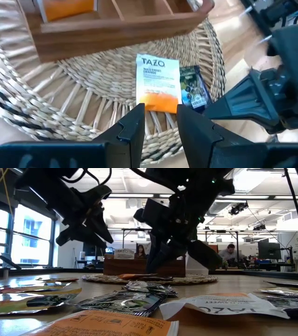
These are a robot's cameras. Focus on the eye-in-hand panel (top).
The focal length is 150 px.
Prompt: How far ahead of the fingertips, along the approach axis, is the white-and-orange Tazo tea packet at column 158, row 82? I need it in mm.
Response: 97 millimeters.

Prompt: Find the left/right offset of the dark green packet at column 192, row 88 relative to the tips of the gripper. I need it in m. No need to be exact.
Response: 0.06 meters right.

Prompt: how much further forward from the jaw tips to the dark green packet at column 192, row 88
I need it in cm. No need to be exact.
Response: 12 centimeters.

